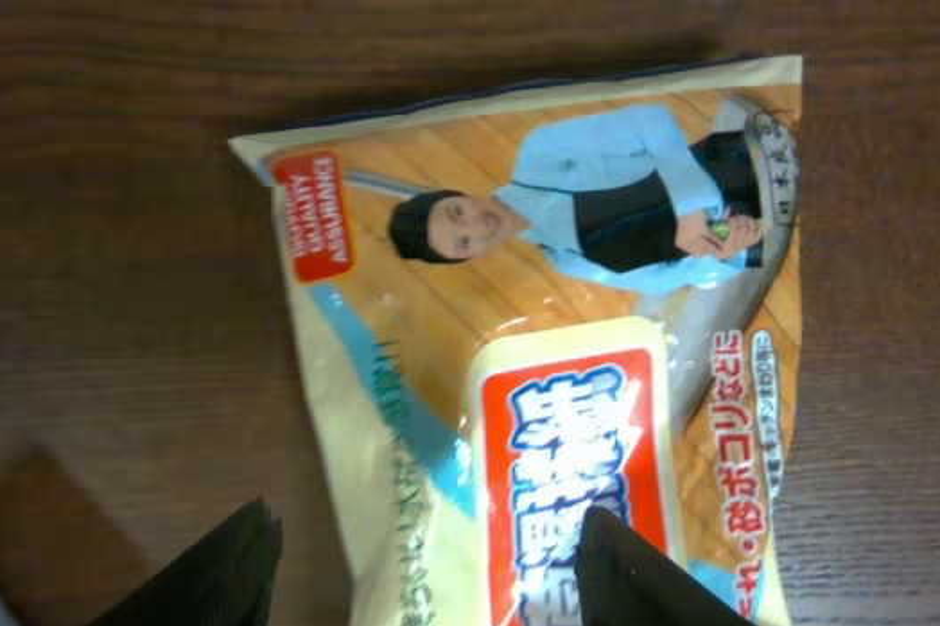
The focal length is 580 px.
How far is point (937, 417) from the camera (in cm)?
16.7
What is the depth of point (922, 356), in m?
0.166
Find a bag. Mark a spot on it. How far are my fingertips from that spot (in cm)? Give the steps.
Where the fingertips would meet: at (422, 534), depth ~ 9.5 cm
Bag: at (539, 230), depth ~ 12.3 cm
Forward = object depth - fingertip depth = 12.3 - 9.5 = 2.8 cm
Right of the fingertips ~ 2.5 cm
Down from the fingertips ~ -5.4 cm
Distance = sqrt(forward**2 + right**2 + down**2) = sqrt(2.8**2 + 2.5**2 + (-5.4)**2) = 6.6 cm
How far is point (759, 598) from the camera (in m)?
0.126
